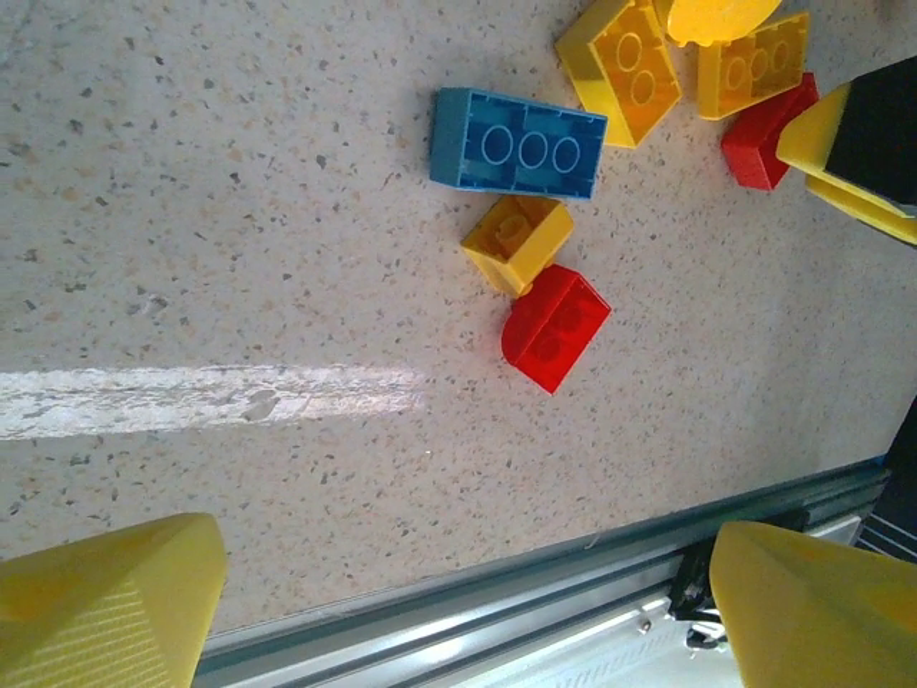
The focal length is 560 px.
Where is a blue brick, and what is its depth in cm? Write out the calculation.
Location: (515, 144)
Endpoints: (504, 192), (523, 101)
Span in the image = √((523 - 504)² + (192 - 101)²) = 93 px
True span ≈ 3.1 cm
Depth = focal length × true span / span in the image = 560 × 3.1 / 93 = 18.7 cm
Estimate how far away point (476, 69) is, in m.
0.199
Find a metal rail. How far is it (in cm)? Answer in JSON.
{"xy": [573, 604], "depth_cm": 38.1}
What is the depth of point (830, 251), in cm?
39.4
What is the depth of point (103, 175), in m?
0.152
